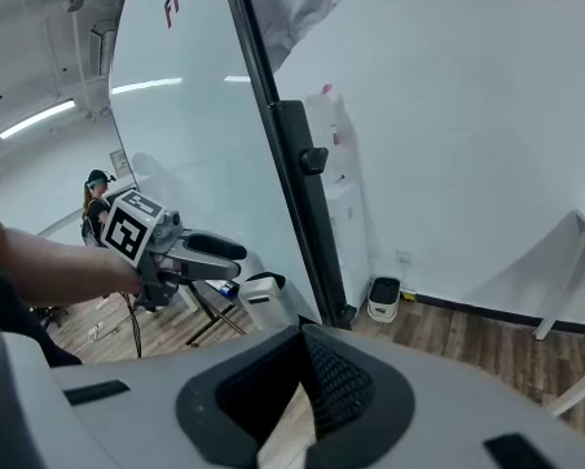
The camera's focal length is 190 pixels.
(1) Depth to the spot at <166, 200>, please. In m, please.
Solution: Maybe 0.60 metres.
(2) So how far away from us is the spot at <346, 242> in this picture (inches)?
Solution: I'd estimate 40 inches.
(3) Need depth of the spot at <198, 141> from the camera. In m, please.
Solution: 0.29 metres, roughly.
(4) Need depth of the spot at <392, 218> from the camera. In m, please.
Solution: 1.02 metres.
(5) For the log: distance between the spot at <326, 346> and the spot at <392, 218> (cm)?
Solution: Just about 110 centimetres.
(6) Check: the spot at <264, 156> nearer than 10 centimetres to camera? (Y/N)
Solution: N
